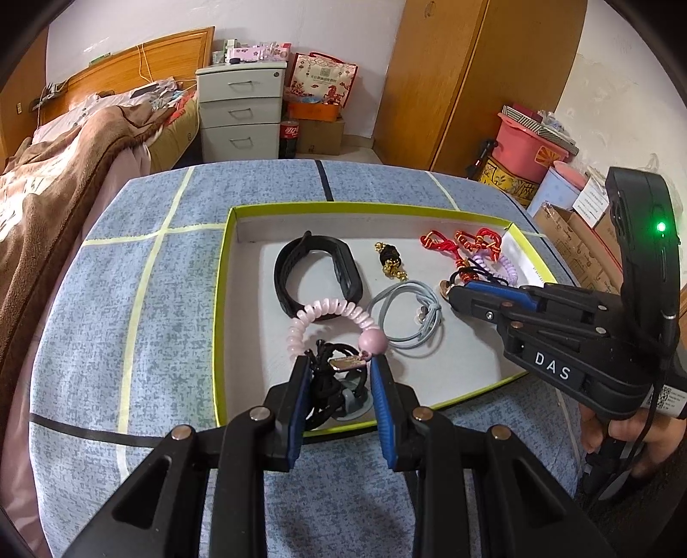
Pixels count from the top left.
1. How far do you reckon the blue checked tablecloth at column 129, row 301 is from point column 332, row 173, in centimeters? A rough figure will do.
24cm
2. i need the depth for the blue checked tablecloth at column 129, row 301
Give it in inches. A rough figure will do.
6in
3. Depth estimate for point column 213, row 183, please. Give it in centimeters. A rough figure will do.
24cm
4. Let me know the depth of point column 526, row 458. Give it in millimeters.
51mm
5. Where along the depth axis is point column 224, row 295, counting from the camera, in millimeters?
136mm
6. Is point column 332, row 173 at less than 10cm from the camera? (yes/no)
no
